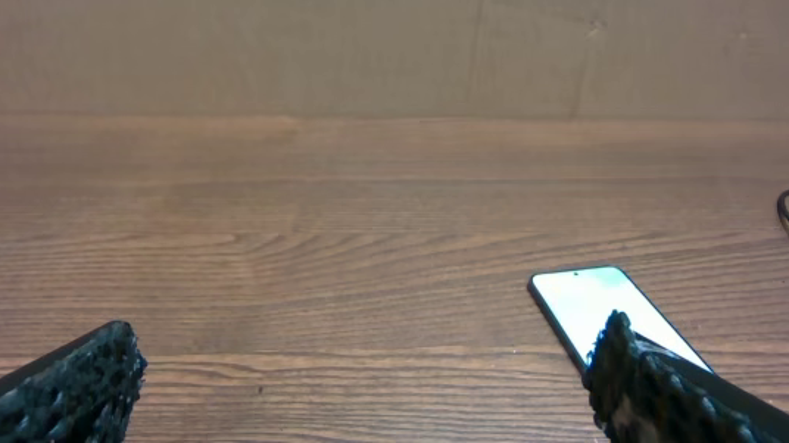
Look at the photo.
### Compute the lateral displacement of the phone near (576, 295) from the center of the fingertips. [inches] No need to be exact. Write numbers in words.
right: six inches

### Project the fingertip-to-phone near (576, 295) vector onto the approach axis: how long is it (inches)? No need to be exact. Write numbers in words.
eight inches

